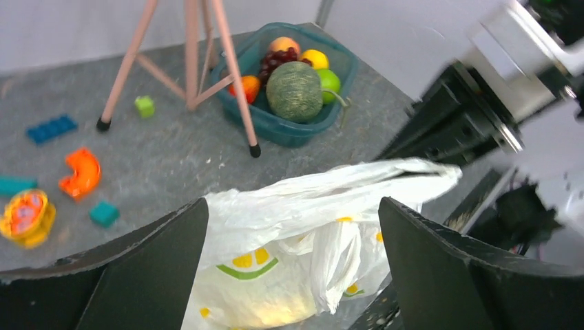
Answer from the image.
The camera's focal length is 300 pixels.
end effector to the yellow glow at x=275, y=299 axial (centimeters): 1.7
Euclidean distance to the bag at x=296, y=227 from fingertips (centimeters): 7.3
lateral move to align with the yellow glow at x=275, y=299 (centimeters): left by 2.2
